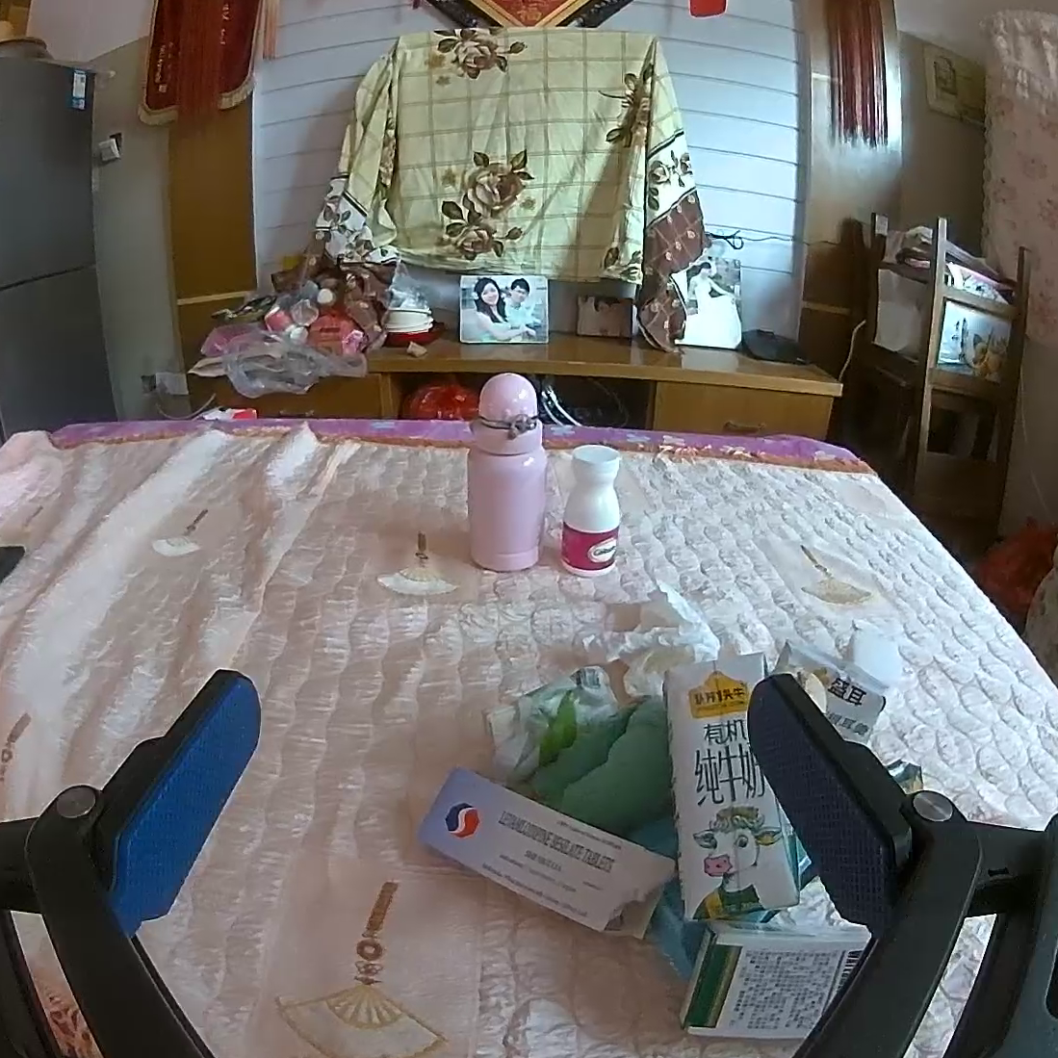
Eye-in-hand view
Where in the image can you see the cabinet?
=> (609, 372)
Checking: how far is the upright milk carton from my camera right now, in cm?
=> 21 centimeters
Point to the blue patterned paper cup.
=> not in the image
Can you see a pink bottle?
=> yes
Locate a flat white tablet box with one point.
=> (542, 849)
